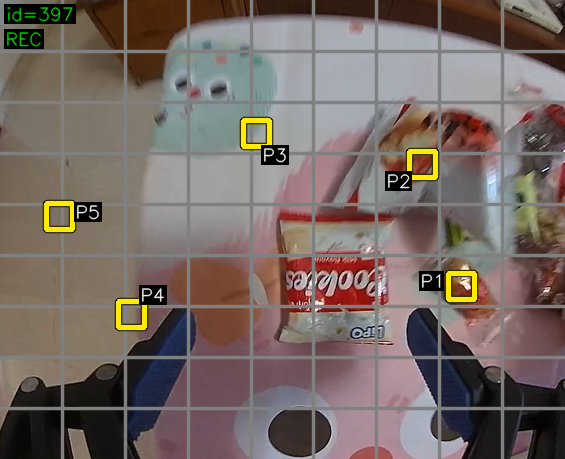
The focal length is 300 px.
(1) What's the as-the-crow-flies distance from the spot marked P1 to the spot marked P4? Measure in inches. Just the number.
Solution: 36.3
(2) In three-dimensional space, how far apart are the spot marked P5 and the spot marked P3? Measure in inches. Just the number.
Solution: 43.1
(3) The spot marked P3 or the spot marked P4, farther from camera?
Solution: spot marked P4
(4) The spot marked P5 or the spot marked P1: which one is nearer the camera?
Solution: spot marked P1
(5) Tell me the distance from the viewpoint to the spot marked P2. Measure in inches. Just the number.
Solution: 5.3
